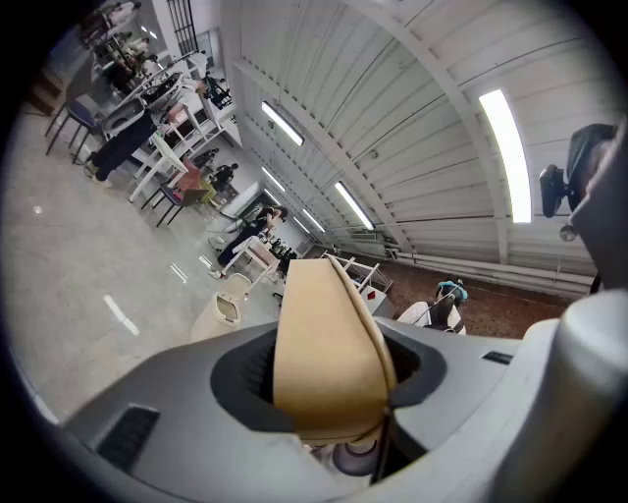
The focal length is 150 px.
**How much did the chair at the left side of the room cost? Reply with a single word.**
Unknown

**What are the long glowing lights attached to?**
The ceiling

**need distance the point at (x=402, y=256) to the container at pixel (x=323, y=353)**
3.38m.

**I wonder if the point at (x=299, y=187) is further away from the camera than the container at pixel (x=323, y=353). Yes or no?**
Yes.

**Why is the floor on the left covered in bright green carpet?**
The floor isn't green carpet; it's a shiny, greyish hard surface.

